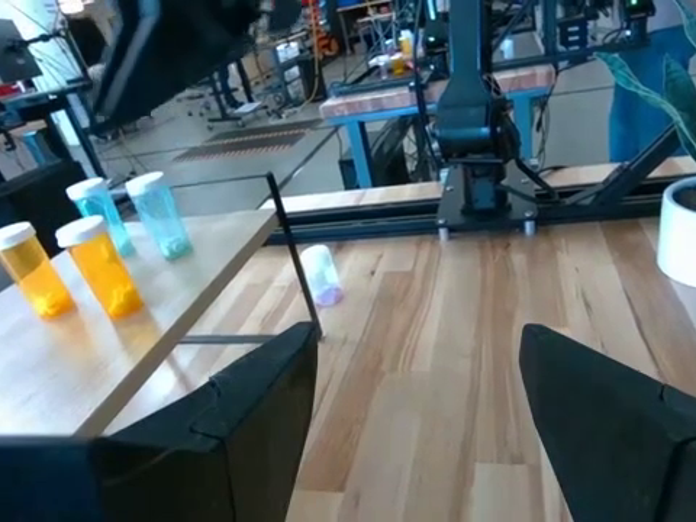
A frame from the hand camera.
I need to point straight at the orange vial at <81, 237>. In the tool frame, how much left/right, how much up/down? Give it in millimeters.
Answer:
Left: 193 millimeters, then down: 24 millimeters
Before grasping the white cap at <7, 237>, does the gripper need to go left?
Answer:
Yes
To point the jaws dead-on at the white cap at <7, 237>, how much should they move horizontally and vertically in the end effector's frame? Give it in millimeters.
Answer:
Left: 250 millimeters, then down: 28 millimeters
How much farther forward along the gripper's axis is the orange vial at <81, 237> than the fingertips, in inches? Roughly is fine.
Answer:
7 inches
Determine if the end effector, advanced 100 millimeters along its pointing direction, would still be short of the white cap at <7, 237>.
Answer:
Yes
